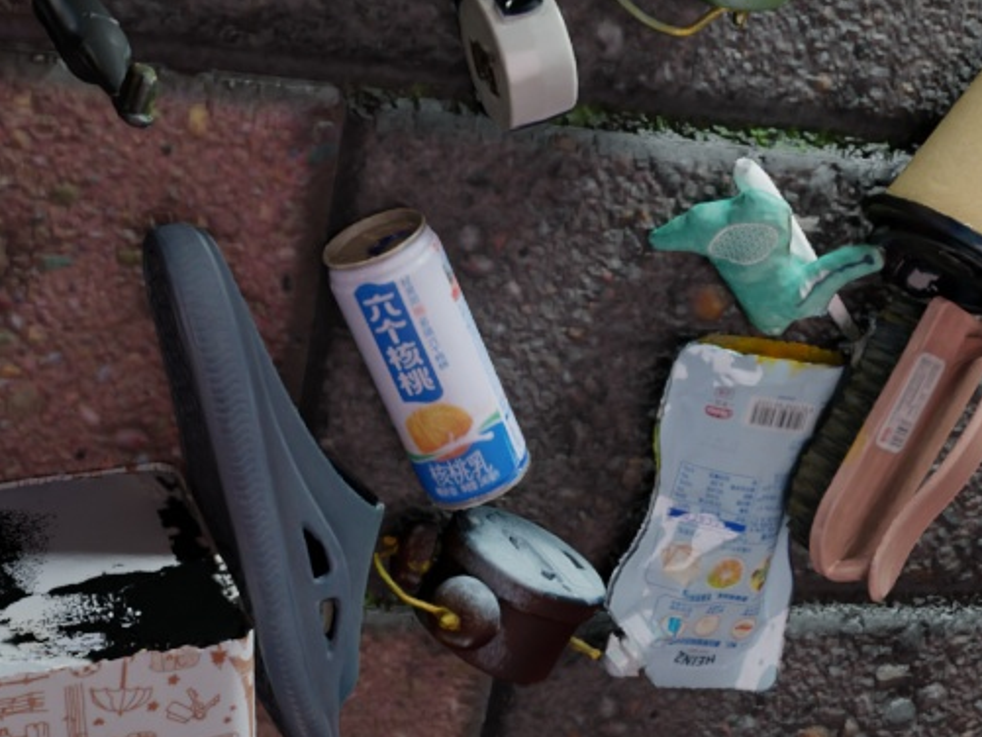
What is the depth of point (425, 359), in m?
0.795
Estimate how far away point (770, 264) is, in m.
0.850
